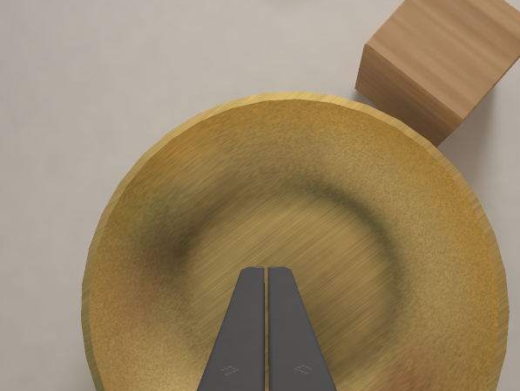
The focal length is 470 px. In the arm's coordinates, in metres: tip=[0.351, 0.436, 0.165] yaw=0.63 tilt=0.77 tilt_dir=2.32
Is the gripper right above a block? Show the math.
Block: pixel (442, 55)
Spot straight below the gripper: (285, 268)
Gap right in the image ≈ 0.056 m
Gap up in the image ≈ 0.072 m
Image right, in the arm's axes = (cos(yaw), sin(yaw)) = (cos(0.63), sin(0.63)) = (0.808, 0.589)
Image up, in the arm's axes = (-sin(yaw), cos(yaw)) = (-0.589, 0.808)
Move = gap right × image right + gap up × image up = 0.056 × (0.808, 0.589) + 0.072 × (-0.589, 0.808) = (0.003, 0.091) m
Goal = tip + move = (0.351, 0.436) + (0.003, 0.091) = (0.354, 0.527) m
Length of the move = √(0.003² + 0.091²) = 0.091 m
Lined up (within 0.02 m)? 0.091 ≥ 0.02, so no
